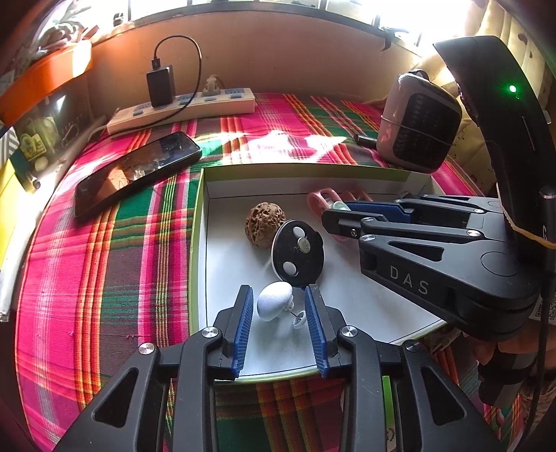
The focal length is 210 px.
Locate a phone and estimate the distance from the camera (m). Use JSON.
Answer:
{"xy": [135, 170], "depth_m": 0.183}

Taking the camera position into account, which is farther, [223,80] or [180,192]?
[223,80]

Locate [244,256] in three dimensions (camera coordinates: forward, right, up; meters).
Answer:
(0.151, -0.024, -0.014)

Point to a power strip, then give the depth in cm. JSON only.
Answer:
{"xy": [218, 106], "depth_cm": 27.7}

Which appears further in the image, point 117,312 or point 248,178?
point 248,178

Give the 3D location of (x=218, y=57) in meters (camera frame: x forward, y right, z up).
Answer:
(0.317, -0.123, 0.370)

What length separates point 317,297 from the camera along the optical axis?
102 millimetres

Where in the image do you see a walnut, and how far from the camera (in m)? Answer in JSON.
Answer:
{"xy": [263, 225], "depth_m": 0.138}

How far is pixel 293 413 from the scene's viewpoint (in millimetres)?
95

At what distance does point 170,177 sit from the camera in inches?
7.71

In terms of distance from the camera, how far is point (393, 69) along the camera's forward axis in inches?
13.86

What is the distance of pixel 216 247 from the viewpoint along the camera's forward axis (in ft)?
0.501

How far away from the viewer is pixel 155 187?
185 millimetres

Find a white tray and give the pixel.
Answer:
[197, 243]

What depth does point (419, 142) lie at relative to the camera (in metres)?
0.214

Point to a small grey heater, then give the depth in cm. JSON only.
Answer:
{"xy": [417, 121], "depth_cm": 19.4}

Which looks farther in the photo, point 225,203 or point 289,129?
point 289,129

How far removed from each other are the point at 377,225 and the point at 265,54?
44.5 centimetres

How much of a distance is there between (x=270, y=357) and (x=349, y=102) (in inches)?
20.65

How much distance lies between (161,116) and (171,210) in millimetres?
205

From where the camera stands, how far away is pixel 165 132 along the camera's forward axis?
256 millimetres

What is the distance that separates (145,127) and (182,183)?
0.181 metres
